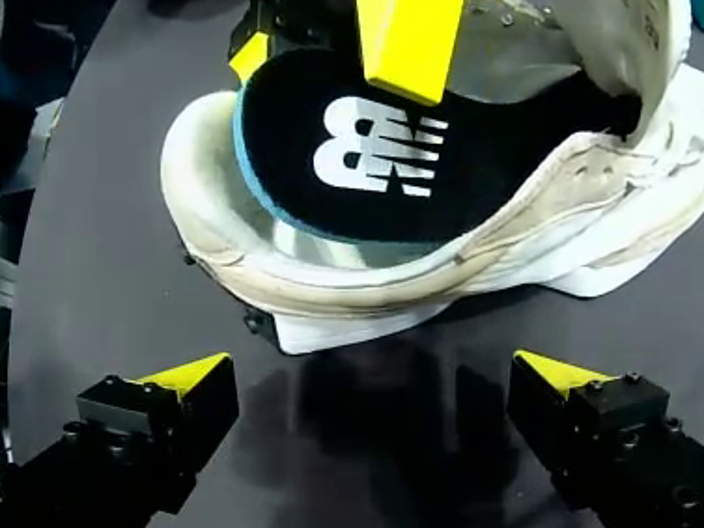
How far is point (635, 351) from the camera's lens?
16.3 centimetres

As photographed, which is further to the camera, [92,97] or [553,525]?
[92,97]

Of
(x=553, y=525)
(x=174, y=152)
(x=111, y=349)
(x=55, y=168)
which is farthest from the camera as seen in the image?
(x=55, y=168)

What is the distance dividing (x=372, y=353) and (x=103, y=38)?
0.40 meters

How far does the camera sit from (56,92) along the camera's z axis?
673mm

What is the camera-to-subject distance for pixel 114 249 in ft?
0.75

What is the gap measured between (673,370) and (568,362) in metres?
0.07

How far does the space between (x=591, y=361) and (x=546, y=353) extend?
0.084ft

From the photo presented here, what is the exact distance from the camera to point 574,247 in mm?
129

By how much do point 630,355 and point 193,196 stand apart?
0.675 feet

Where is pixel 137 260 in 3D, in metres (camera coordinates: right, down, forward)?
(-0.134, 0.001, 0.222)

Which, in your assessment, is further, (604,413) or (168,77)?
(168,77)

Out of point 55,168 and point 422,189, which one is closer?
point 422,189

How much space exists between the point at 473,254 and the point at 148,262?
0.20m

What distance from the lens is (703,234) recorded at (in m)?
0.17

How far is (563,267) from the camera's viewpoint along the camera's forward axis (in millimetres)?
133

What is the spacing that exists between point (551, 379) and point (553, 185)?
49 mm

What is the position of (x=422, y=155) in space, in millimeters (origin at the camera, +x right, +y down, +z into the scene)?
(19, -29, 102)

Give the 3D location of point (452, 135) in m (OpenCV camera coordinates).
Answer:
(0.029, -0.037, 0.106)

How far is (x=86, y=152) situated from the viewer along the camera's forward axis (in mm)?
258

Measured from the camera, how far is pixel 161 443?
0.07m

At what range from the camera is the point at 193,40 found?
272 millimetres

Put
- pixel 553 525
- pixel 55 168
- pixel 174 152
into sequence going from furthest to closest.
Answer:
pixel 55 168
pixel 553 525
pixel 174 152
